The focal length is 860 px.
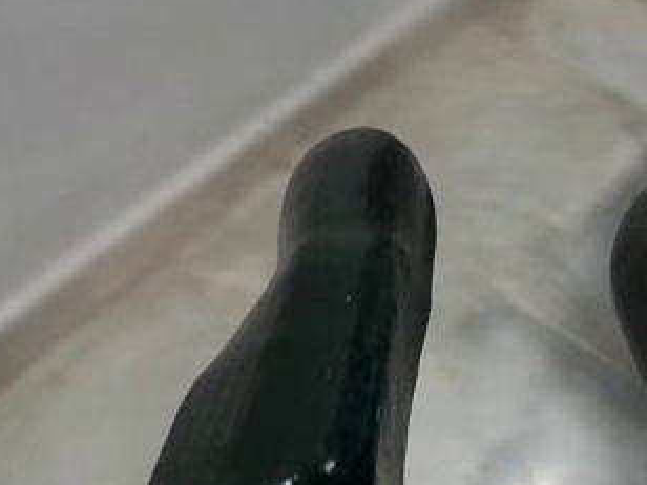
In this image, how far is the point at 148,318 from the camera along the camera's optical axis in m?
0.91

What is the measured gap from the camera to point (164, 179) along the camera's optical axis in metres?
0.89

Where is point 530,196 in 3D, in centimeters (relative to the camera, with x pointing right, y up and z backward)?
(24.1, 5.3, -97.6)

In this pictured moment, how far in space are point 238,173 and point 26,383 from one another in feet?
0.94

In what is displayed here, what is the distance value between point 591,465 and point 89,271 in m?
0.52

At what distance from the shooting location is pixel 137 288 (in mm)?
925

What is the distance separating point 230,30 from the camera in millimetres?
815

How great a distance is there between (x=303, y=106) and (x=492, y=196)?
0.24 metres

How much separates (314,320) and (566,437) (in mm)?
829

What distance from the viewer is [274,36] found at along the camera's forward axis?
0.87 metres

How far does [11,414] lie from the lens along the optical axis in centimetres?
86.8

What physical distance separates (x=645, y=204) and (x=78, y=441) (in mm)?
822

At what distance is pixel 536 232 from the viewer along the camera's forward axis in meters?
0.95

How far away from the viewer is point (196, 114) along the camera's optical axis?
86.0 centimetres

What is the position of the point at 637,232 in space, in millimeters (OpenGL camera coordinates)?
(36, 1, -96)

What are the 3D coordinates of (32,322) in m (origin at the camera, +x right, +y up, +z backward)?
(-0.264, -0.071, -0.856)

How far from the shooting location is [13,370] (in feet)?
2.88
